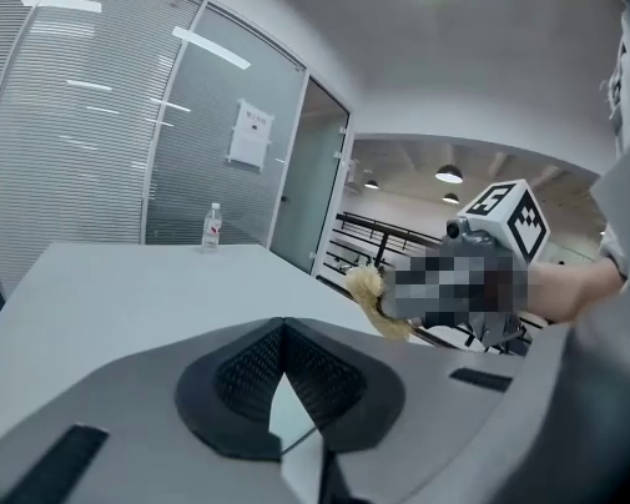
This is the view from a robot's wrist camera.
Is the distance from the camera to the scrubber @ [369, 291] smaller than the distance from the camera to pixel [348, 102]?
Yes

